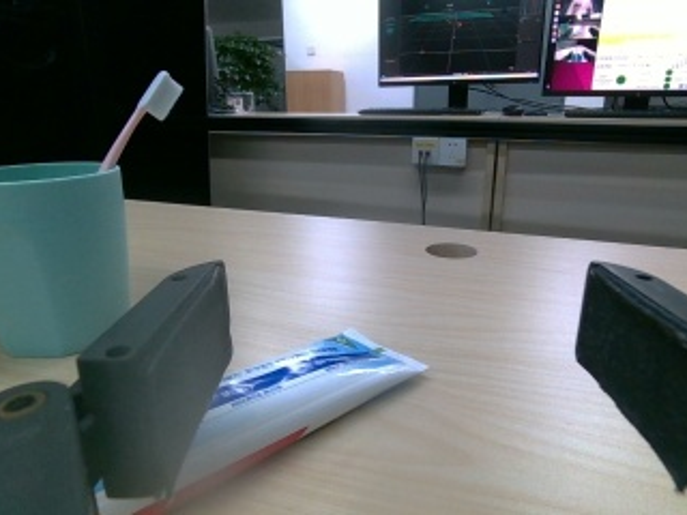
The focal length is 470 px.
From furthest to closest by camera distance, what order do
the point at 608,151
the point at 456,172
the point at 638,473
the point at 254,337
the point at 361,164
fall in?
1. the point at 361,164
2. the point at 456,172
3. the point at 608,151
4. the point at 254,337
5. the point at 638,473

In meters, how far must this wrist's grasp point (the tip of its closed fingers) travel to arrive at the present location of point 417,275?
0.277

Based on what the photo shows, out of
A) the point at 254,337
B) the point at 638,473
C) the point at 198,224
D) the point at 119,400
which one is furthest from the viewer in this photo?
the point at 198,224

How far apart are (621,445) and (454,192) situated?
4.383 ft

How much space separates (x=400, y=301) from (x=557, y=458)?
16.6 centimetres

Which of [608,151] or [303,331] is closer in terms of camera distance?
[303,331]

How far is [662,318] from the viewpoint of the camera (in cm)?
7.2

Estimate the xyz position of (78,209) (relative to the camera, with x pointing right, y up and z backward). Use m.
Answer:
(-0.137, 0.025, -0.246)

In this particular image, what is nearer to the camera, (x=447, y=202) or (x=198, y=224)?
(x=198, y=224)

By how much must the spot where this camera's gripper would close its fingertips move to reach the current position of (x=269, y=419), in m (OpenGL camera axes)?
(-0.042, -0.056, -0.070)

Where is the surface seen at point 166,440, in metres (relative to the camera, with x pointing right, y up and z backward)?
(-0.026, -0.027, -0.070)

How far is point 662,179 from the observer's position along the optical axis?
4.100 ft

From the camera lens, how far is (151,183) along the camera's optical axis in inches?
52.59

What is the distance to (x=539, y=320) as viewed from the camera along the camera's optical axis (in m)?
0.300

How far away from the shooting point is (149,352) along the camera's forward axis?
67 millimetres

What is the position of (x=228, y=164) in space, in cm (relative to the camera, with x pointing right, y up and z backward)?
(-42.0, 34.4, -173.8)

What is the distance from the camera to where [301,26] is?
102.80 inches

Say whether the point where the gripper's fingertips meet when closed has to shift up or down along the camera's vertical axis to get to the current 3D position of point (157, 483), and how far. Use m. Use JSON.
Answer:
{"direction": "down", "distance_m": 0.027}

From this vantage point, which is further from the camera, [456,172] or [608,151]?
[456,172]

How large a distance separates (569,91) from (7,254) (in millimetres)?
1682

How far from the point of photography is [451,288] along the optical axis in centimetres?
35.7

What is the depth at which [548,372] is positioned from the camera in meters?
0.243

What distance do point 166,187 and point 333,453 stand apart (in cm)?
132.0

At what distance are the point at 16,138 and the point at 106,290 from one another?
110.9cm

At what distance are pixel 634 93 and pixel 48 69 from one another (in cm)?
167.0

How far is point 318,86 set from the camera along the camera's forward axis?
240.0 centimetres

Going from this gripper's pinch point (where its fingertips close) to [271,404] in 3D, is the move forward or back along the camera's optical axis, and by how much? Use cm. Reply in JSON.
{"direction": "forward", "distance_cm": 7.4}
